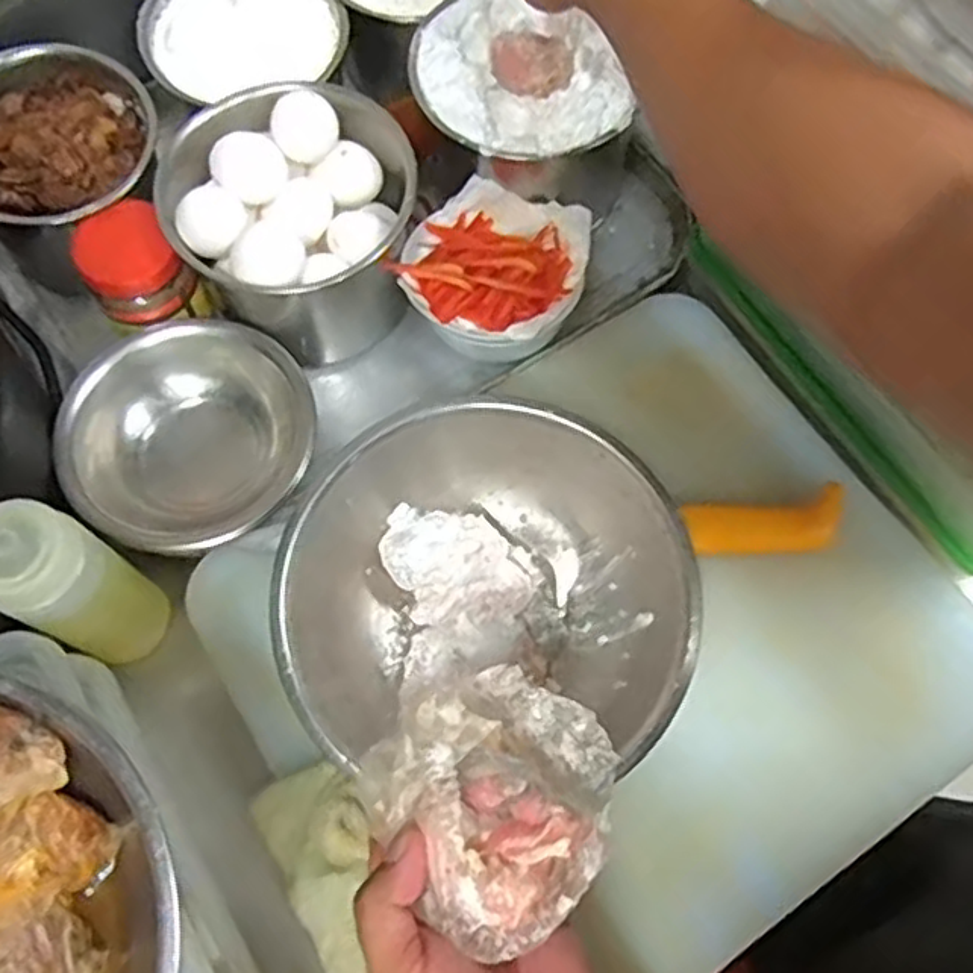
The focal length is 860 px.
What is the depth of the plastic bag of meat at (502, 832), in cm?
34.9
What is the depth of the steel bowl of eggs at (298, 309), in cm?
55.6
